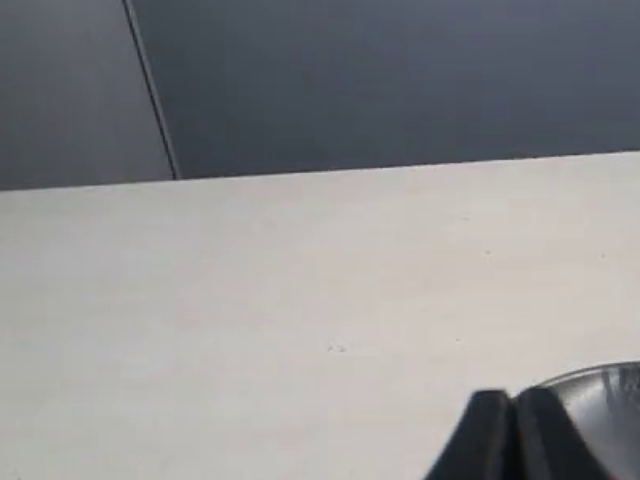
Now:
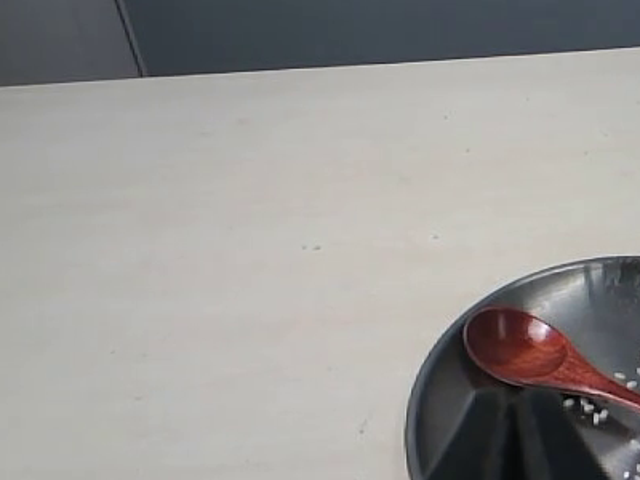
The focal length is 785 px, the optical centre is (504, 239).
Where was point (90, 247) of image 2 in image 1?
[124, 348]
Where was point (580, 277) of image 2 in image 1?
[598, 382]
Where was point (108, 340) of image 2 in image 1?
[138, 442]
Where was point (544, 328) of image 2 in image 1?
hidden
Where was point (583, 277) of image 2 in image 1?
[601, 382]
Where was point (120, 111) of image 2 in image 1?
[156, 213]
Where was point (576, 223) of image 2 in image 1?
[594, 326]
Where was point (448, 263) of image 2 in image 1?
[470, 366]
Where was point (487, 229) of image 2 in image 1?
[507, 332]
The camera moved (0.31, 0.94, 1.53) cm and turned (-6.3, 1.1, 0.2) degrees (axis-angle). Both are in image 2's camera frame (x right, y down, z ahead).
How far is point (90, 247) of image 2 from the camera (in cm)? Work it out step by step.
Same point in image 1: (124, 348)
Lens distortion: small
Without the rotation = (124, 348) rotated by (6.3, -1.1, -0.2) degrees = (109, 263)
Disparity in x = 109 − 90 = 19 px
Pixels from centre = 109 − 504 = -395 px
Depth = (focal length × move right − pixels from centre × move ahead) / disparity = (785 × 0.31 − (-395) × 1.53) / 19 = (243.35 − (-604.35)) / 19 = 847.7 / 19 = 44.6 cm
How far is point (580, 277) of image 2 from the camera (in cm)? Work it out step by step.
Same point in image 1: (598, 382)
Lens distortion: small
Without the rotation = (598, 382) rotated by (6.3, -1.1, -0.2) degrees = (582, 294)
Disparity in y = 294 − 277 = 17 px
Pixels from centre = 294 − 239 = 55 px
Depth = (focal length × move down − pixels from centre × move ahead) / disparity = (785 × 0.94 − 55 × 1.53) / 17 = (737.9 − 84.15) / 17 = 653.75 / 17 = 38.5 cm
